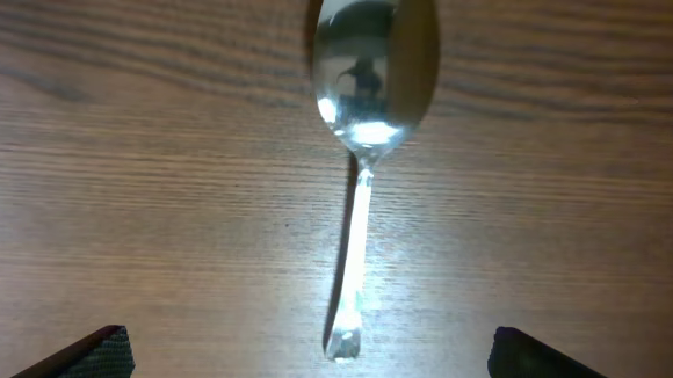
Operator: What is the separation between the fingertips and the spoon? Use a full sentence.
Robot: From the end effector fingertips to the spoon it is 3.8 in.
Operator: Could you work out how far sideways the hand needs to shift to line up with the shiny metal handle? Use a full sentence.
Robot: Relative to the jaws, the side-to-side position of the shiny metal handle is 0.8 in right.
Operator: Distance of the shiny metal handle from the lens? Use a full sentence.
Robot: The depth at the shiny metal handle is 7.8 in.
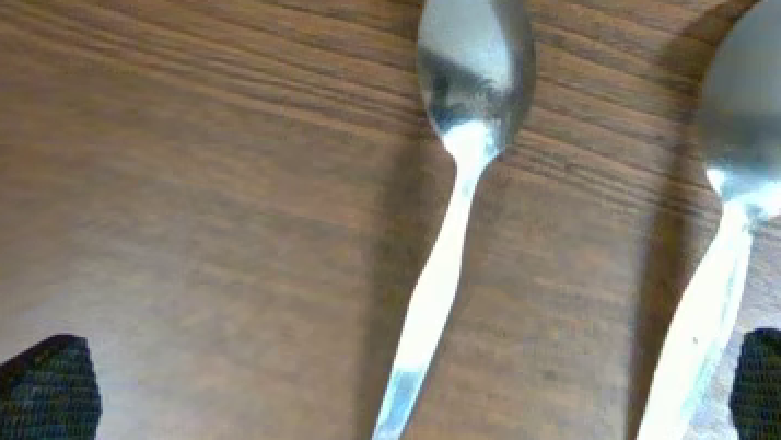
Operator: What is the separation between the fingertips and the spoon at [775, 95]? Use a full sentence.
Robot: From the end effector fingertips to the spoon at [775, 95] it is 3.6 in.
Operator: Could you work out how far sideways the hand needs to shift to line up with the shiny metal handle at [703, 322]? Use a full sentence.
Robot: Relative to the jaws, the side-to-side position of the shiny metal handle at [703, 322] is 2.5 in right.
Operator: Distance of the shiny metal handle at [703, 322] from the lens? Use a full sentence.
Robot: The depth at the shiny metal handle at [703, 322] is 6.1 in.
